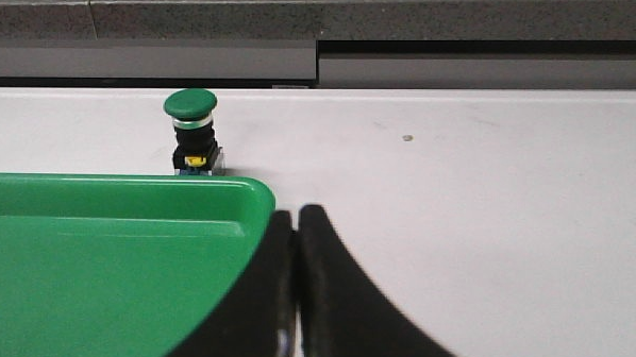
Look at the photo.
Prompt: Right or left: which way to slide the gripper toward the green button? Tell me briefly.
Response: Should be left.

